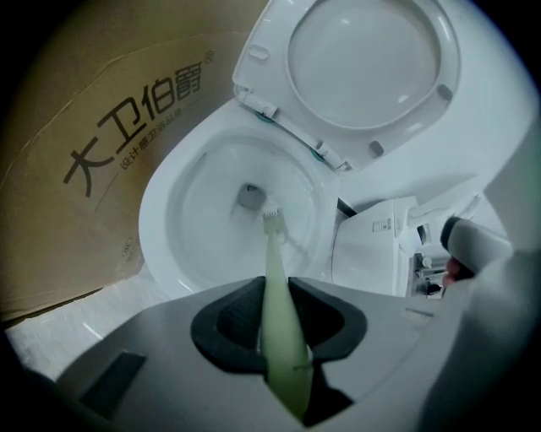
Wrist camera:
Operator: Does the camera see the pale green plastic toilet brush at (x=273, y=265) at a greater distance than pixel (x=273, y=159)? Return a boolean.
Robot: False
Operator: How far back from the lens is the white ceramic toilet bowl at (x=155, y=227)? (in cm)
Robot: About 13.7 centimeters from the camera.
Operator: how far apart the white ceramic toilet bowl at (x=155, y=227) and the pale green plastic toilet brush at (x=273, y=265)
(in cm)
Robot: Around 16.2 centimeters.
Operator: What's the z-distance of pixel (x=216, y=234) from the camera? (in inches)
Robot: It's 11.3 inches away.
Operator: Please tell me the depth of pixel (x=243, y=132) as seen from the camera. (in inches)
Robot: The depth is 9.7 inches.
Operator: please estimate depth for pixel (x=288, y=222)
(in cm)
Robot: 35.0 centimeters from the camera.
